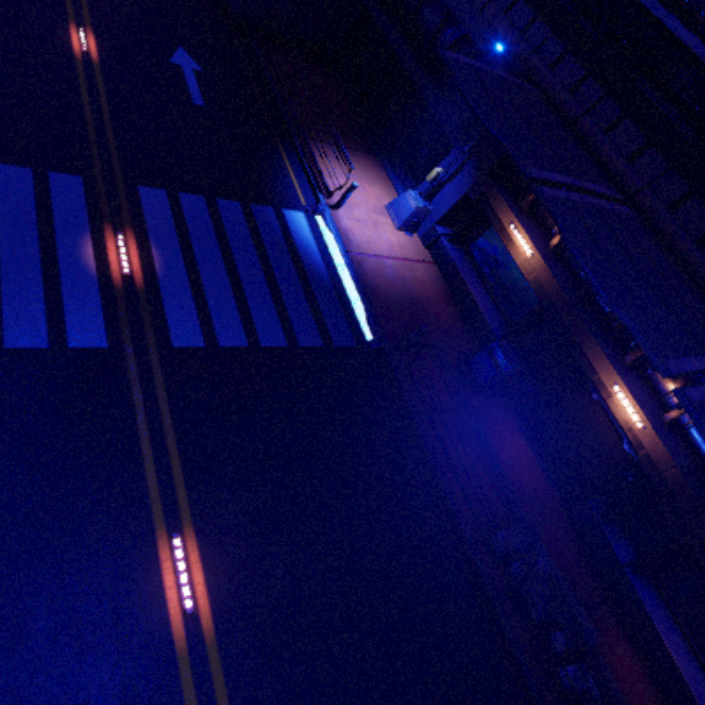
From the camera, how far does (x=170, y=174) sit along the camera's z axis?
45.4 ft

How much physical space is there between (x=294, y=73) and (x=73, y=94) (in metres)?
9.40

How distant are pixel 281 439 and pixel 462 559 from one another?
4724 millimetres

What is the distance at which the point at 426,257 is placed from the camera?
1846 centimetres

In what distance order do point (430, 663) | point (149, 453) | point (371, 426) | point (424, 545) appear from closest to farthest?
point (149, 453) → point (430, 663) → point (424, 545) → point (371, 426)

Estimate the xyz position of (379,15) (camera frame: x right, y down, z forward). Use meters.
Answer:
(0.95, -12.51, 19.92)

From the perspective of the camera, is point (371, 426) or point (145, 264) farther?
point (371, 426)

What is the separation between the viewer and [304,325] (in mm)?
13842

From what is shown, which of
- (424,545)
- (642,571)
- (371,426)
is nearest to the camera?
(424,545)

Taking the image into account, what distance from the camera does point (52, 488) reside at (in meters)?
8.68

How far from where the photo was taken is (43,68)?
1309 centimetres

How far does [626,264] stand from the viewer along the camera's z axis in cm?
1103

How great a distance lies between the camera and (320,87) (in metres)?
20.8

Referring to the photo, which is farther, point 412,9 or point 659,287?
point 412,9

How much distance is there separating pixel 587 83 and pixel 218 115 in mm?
10258

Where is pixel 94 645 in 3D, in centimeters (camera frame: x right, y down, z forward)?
(-367, 409, 809)

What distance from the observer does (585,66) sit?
14648 mm

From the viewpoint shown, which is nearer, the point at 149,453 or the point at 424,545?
the point at 149,453

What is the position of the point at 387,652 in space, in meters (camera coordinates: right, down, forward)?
(0.54, 5.26, 10.82)

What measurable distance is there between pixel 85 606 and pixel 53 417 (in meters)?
2.97

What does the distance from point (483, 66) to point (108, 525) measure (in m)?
12.7

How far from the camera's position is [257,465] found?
36.4 feet

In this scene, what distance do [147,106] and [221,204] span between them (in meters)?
3.71
